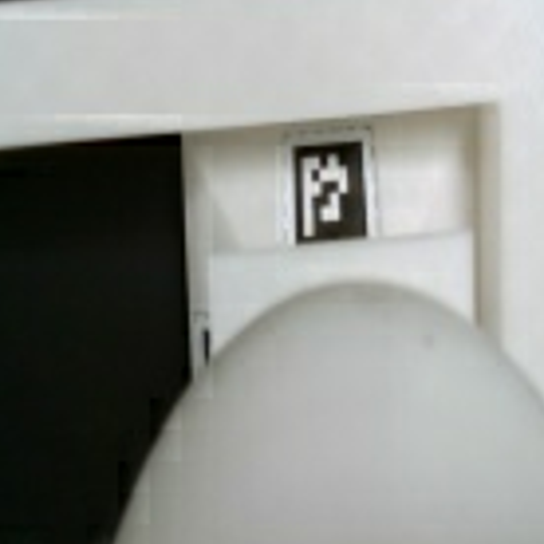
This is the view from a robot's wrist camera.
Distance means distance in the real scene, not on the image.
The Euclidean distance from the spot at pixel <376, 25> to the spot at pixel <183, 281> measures 3 inches.
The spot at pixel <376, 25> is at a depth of 6 inches.
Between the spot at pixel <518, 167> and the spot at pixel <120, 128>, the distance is 4 inches.
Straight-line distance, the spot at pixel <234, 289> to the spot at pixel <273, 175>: 2 inches.
